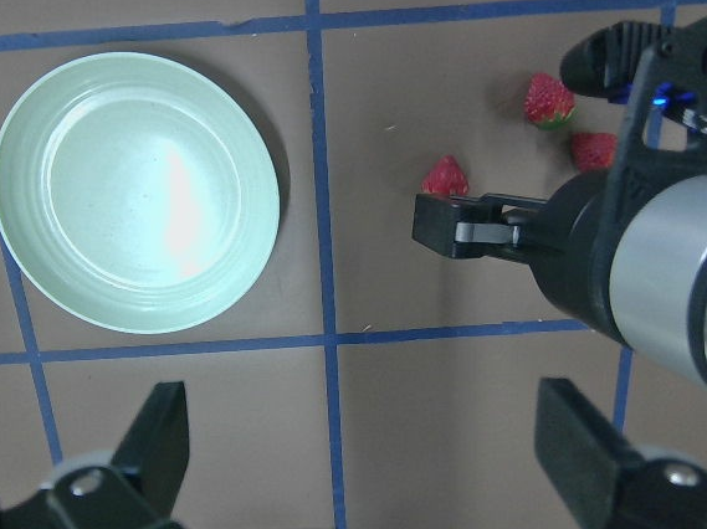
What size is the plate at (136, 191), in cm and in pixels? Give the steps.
True size ≈ 19.9 cm
Opposite edges: (29, 88), (240, 299)
Apparent size = √((240 − 29)² + (299 − 88)²) = 298 px
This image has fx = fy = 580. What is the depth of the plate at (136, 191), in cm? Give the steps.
Depth = focal length × true size ÷ apparent size = 580 × 19.9 ÷ 298 = 38.7 cm
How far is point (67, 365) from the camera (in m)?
0.47
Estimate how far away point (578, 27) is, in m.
0.39
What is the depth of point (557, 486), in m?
0.13
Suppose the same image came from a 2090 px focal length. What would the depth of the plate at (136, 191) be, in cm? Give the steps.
Depth = focal length × true size ÷ apparent size = 2090 × 19.9 ÷ 298 = 139.6 cm
